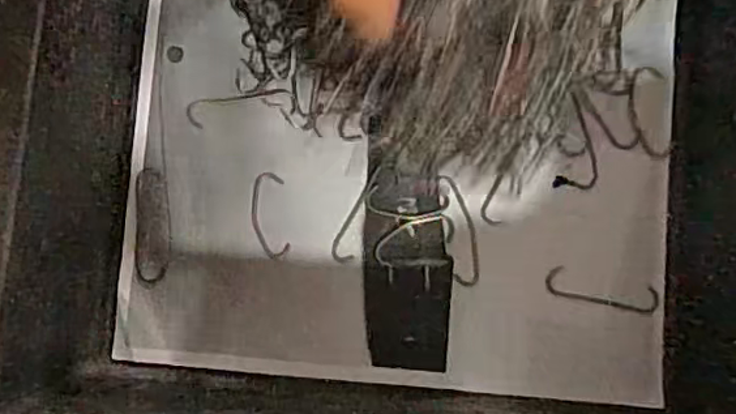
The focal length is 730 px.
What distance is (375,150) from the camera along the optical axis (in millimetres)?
291

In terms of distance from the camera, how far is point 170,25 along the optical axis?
27.7 cm

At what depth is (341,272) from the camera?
0.924ft

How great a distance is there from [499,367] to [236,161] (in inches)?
4.92

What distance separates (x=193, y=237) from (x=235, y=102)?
5.5 centimetres

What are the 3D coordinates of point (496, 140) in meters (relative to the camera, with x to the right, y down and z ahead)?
(0.049, -0.026, 0.299)

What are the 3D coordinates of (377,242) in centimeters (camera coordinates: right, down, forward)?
(0.3, 1.4, 28.6)

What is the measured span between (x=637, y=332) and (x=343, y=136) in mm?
132

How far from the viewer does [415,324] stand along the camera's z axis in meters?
0.282

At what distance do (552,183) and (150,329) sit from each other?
165mm

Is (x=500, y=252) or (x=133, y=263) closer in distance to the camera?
(x=133, y=263)

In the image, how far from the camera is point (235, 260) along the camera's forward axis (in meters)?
0.274

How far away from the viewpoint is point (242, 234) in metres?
0.276

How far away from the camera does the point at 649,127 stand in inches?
11.86

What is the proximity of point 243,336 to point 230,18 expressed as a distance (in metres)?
0.123

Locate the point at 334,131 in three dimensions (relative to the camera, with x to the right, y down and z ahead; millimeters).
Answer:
(-14, -30, 288)

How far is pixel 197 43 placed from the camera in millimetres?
279

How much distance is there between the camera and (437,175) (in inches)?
11.58

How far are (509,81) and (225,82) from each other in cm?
11.2

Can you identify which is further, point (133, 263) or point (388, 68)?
point (388, 68)

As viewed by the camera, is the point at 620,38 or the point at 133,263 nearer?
the point at 133,263
